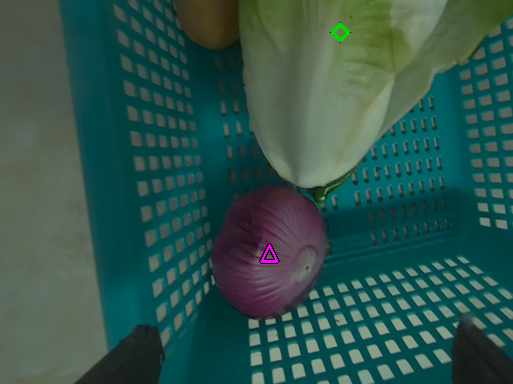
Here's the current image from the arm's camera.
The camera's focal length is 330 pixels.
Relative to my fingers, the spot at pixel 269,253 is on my left.
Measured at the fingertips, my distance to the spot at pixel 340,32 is 12.5cm.
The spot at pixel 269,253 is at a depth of 18.0cm.
